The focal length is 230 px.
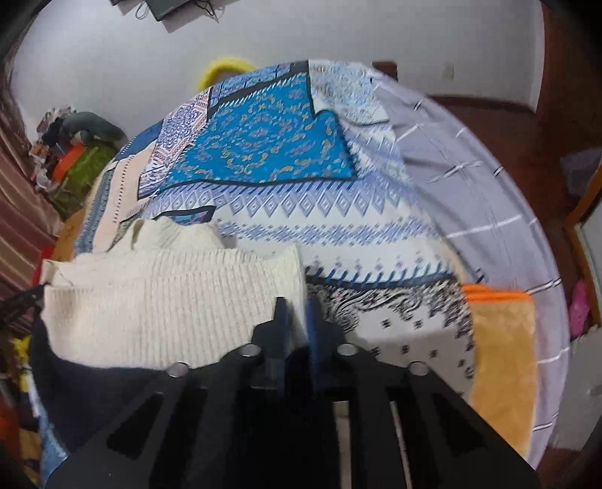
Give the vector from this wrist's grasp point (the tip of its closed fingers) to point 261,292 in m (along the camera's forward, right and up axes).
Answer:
(0.015, -0.022, 0.009)

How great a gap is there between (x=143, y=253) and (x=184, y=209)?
74 mm

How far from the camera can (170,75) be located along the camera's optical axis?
0.903 m

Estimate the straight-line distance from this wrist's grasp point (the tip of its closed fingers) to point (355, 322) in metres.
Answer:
0.057

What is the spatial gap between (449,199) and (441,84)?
139.5cm

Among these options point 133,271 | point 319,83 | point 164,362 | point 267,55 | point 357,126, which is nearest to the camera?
point 164,362

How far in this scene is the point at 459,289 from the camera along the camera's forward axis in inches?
6.01

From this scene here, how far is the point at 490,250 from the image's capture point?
177 mm

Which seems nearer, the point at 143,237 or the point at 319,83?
the point at 143,237

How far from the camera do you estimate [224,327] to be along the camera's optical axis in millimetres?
130

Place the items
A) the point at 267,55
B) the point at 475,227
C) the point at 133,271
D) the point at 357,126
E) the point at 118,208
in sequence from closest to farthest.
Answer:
the point at 133,271 < the point at 475,227 < the point at 357,126 < the point at 118,208 < the point at 267,55

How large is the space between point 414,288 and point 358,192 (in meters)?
0.110

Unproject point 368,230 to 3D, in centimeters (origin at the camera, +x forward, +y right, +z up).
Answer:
(20.1, 6.6, 1.8)

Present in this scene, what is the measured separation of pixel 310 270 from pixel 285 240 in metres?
0.038

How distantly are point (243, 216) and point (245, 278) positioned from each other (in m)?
0.088

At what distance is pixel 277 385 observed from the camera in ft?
0.216

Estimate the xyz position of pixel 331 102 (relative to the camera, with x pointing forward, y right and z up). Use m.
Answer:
(0.290, 0.055, 0.217)

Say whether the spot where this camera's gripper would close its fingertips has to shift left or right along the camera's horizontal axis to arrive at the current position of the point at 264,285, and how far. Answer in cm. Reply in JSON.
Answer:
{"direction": "left", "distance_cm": 2.0}

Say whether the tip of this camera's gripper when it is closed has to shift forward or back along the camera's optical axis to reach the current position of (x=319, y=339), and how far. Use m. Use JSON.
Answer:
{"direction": "back", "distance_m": 0.040}

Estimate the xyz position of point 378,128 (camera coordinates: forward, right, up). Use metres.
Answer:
(0.272, 0.116, 0.165)

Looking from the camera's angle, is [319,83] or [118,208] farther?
[118,208]

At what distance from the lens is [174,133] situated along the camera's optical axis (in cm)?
42.1

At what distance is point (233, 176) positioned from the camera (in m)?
0.252

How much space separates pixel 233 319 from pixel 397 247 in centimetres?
14.2

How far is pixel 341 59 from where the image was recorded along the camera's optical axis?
907 millimetres

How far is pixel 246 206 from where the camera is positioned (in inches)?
8.99

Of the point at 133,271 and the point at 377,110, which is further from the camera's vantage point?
the point at 377,110
